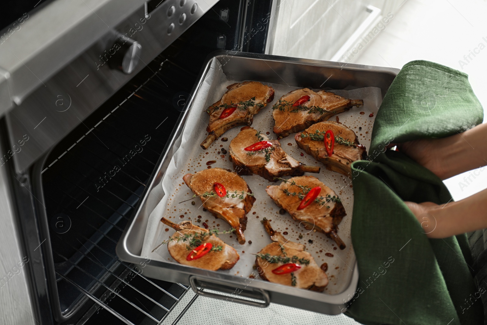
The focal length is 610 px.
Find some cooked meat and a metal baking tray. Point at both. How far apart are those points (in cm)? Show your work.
Cooked meat: at (263, 157), depth ≈ 93.7 cm
Metal baking tray: at (155, 193), depth ≈ 86.4 cm
Difference in the image plane ≈ 16.4 cm
Depth difference = 93.7 - 86.4 = 7.3 cm
Straight-line distance = √(difference in the image plane² + depth difference²) = √(16.4² + 7.3²) = 18.0 cm
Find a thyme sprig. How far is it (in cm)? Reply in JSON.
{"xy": [228, 195], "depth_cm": 89.1}
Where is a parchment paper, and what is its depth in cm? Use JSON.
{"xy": [257, 183], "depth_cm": 94.7}
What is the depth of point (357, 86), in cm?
100.9
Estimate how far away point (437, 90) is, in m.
0.91
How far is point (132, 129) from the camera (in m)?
0.98
